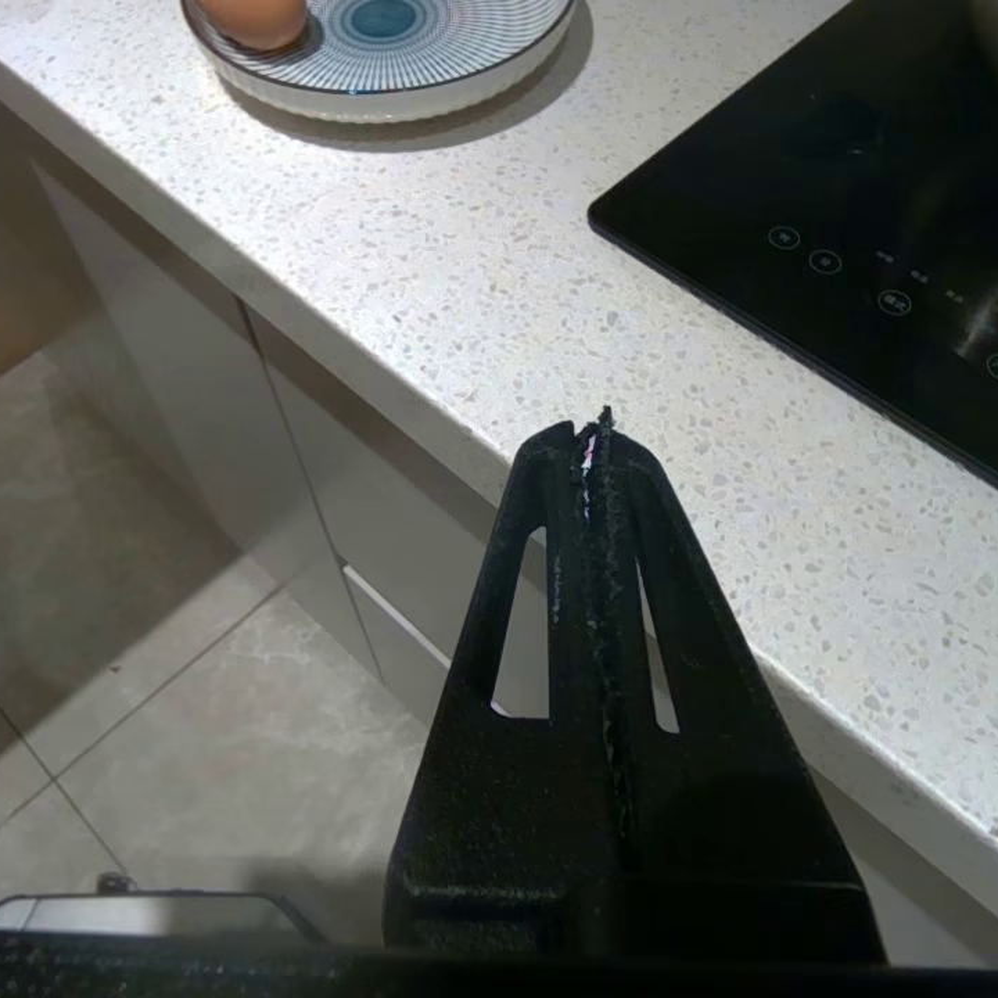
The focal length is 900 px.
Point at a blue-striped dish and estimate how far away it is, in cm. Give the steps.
Position in the image: (397, 60)
Endpoints: (212, 60), (544, 60)
Size in the image = 544 - 212 = 332 px
Real size ≈ 13.9 cm
Depth = focal length · real size / size in the image = 900 · 13.9 / 332 = 37.7 cm
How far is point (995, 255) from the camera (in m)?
0.34
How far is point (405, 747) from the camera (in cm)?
107.3
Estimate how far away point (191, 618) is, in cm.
116.2
